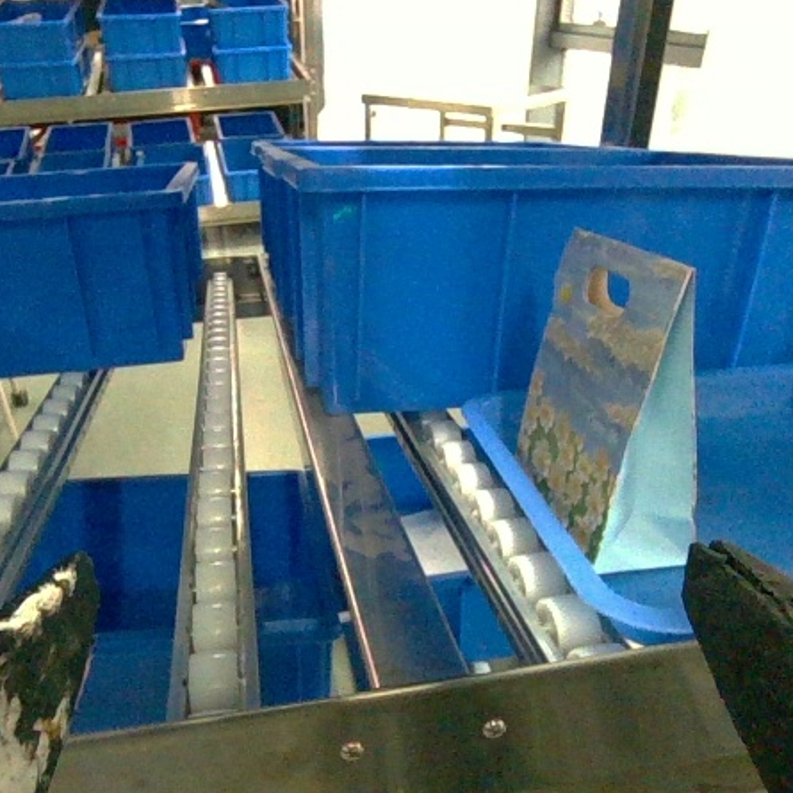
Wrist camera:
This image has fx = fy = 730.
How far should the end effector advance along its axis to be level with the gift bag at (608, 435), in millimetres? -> 220 mm
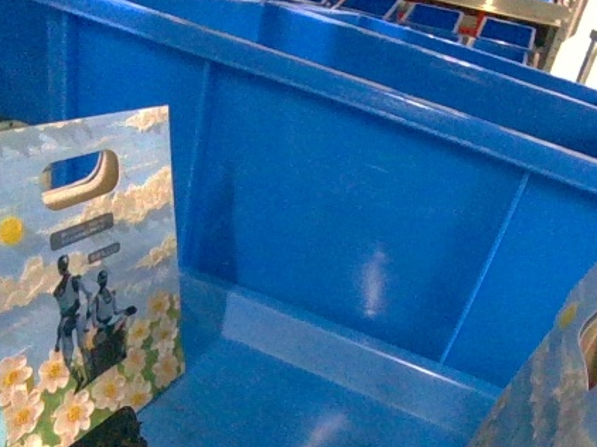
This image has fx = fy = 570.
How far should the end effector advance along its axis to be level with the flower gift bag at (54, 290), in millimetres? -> 125 mm
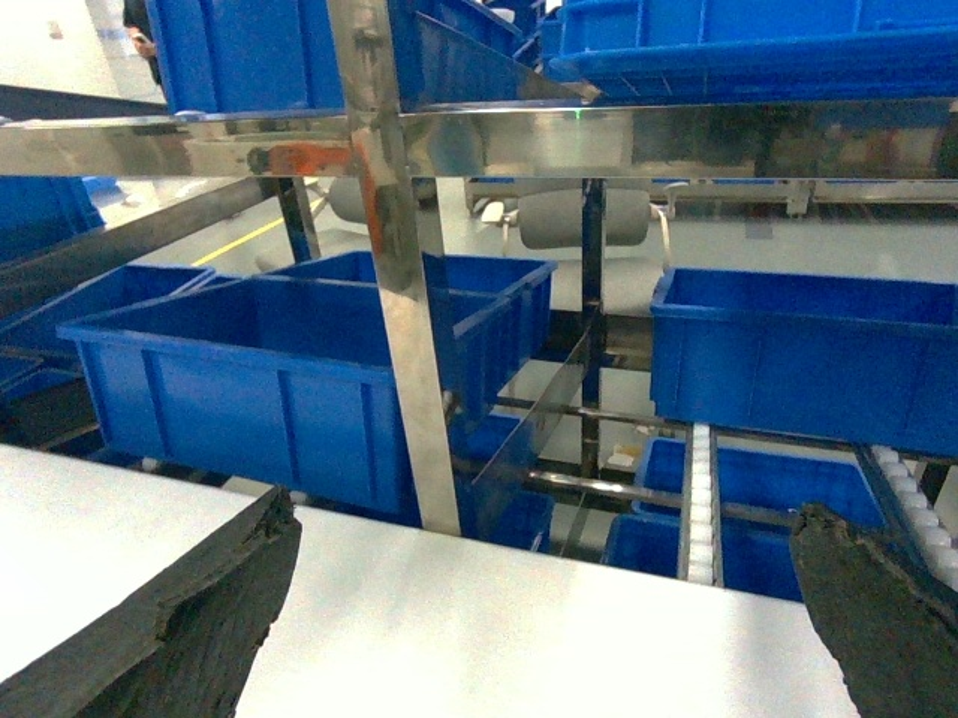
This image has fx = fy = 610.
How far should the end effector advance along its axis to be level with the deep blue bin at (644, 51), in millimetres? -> 240 mm
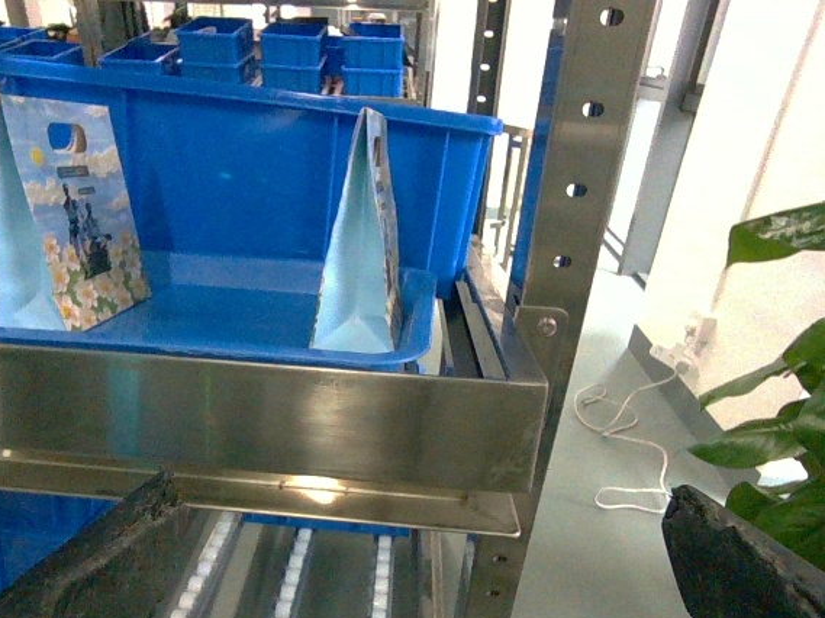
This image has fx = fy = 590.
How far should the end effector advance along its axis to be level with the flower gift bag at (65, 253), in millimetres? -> 301 mm
